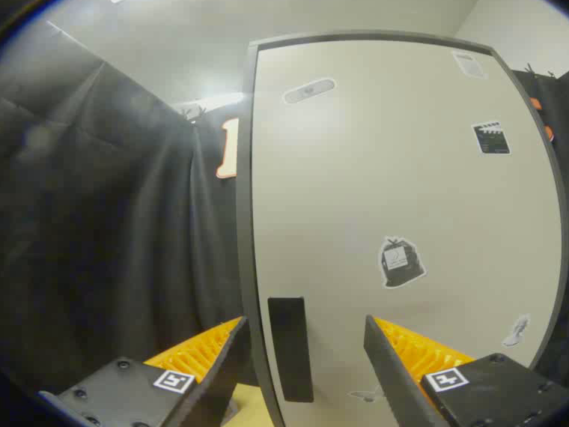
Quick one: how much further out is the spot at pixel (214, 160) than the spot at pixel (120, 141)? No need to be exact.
296 mm.
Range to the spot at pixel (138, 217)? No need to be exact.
786 mm.
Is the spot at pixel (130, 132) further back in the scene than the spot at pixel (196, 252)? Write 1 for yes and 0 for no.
0
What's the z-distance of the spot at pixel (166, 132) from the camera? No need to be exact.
933 mm.
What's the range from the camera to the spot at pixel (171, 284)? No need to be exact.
828 mm.
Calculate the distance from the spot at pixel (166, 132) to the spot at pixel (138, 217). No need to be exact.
438 mm.
